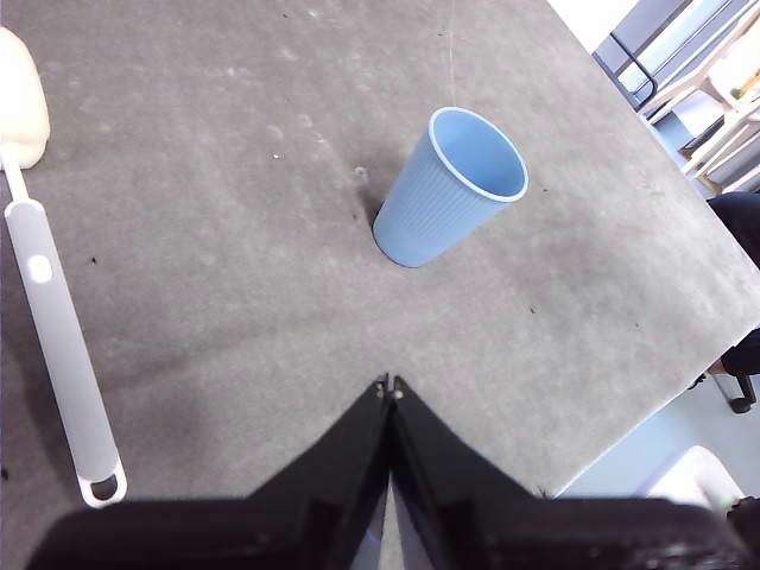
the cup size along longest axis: 12.0 cm
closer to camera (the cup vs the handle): the handle
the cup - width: 6.8 cm
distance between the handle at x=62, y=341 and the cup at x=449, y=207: 23.4 cm
